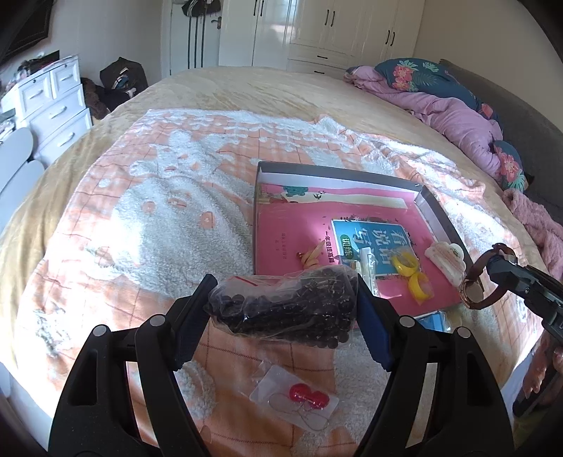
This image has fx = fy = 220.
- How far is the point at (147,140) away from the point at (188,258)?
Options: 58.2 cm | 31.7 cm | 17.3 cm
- 31.7 cm
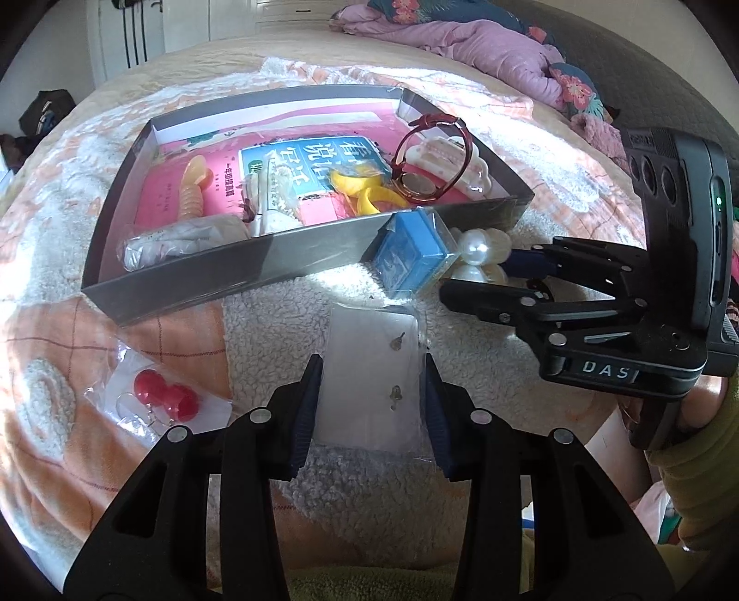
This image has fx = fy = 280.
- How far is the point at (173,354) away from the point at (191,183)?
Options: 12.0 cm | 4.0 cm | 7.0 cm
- 12.0 cm
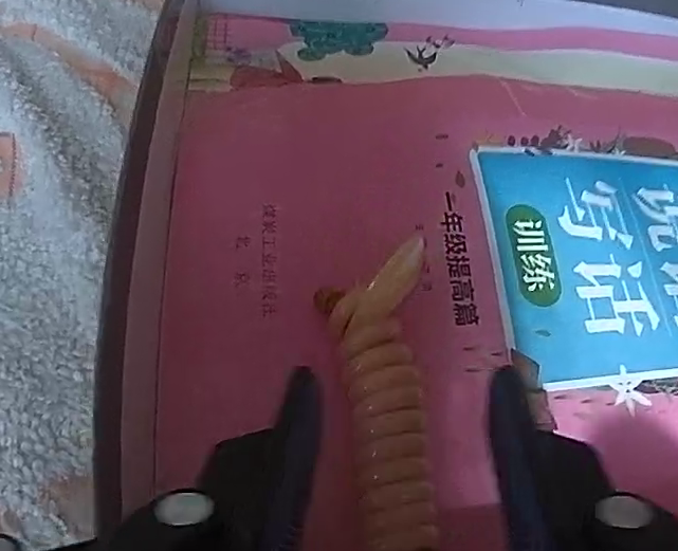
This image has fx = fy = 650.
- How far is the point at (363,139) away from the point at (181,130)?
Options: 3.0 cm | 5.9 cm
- 5.9 cm
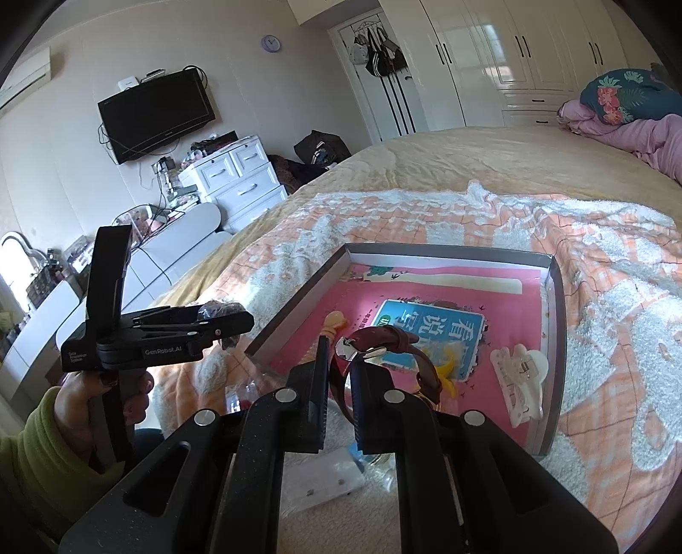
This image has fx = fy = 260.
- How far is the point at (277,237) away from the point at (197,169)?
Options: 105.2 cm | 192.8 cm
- 105.2 cm
